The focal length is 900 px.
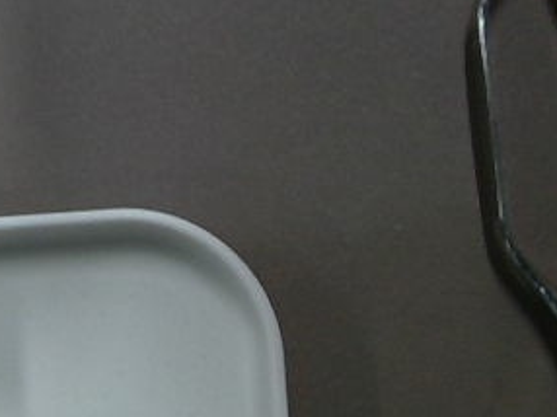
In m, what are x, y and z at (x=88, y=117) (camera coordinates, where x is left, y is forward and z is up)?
(0.046, 0.212, 0.022)

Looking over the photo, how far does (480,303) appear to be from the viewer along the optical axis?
21.7 centimetres

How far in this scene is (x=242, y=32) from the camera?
0.213 m

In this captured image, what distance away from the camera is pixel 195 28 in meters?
0.213

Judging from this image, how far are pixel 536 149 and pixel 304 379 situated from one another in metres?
0.075

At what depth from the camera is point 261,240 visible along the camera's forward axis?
21.5cm

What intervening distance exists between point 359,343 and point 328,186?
0.037m

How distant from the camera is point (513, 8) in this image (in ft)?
0.701

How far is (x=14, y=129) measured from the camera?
0.212 meters

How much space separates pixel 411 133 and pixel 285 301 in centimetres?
4.9

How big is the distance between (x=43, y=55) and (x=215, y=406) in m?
0.093

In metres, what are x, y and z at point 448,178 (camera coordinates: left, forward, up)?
(-0.039, 0.216, 0.007)

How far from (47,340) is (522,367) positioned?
0.110 metres

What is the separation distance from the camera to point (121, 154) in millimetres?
213

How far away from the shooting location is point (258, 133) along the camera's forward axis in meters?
0.214

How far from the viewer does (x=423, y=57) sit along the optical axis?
8.45 inches

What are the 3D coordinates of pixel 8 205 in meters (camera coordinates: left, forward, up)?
(0.065, 0.212, 0.001)

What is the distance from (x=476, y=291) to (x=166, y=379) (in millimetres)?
75
